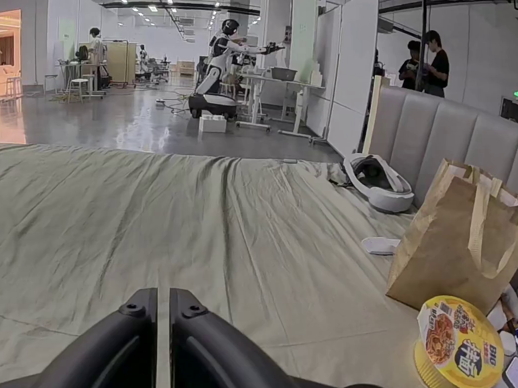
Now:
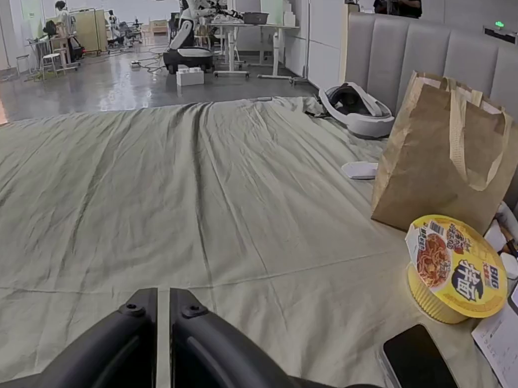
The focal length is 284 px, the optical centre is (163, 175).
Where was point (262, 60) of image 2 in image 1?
[284, 115]
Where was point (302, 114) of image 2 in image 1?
[326, 182]
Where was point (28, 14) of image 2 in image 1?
[62, 34]
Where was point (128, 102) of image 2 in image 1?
[145, 140]
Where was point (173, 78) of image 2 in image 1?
[196, 122]
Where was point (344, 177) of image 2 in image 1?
[363, 252]
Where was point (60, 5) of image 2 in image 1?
[95, 31]
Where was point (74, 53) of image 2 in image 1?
[101, 81]
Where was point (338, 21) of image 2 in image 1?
[364, 87]
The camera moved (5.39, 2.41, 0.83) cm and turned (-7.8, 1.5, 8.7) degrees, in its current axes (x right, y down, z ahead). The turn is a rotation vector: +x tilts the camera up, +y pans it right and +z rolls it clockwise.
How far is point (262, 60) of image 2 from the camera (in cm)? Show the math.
Match in image 1: (284, 115)
Lens distortion: too large to triangulate
Depth ≈ 447.4 cm
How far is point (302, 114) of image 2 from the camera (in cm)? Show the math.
Match in image 1: (326, 182)
Lens distortion: too large to triangulate
Depth ≈ 82.8 cm
